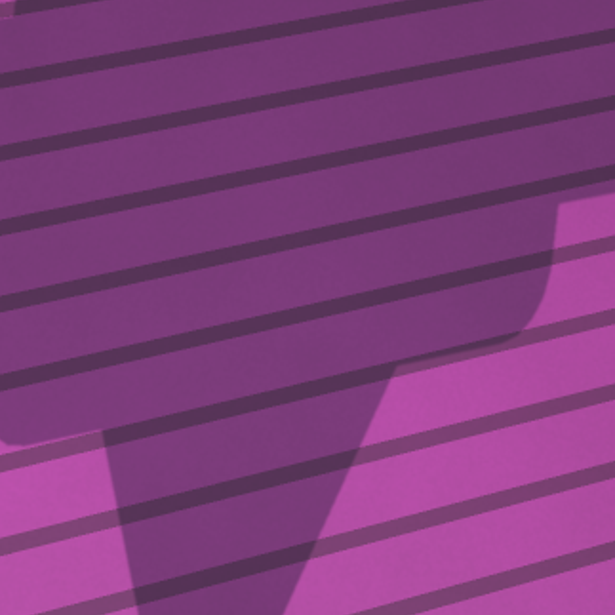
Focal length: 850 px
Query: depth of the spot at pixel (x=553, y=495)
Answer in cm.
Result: 13.0 centimeters, roughly.
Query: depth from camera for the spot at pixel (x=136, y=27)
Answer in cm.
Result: Looks like 13.5 centimeters.
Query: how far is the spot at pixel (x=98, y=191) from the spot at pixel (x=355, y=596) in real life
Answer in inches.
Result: Just about 2.8 inches.
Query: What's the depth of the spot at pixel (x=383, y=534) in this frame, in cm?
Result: I'd estimate 12.5 centimeters.
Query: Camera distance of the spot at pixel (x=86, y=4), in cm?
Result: It's roughly 13.5 centimeters from the lens.
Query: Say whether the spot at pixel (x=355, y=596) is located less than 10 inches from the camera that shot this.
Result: yep
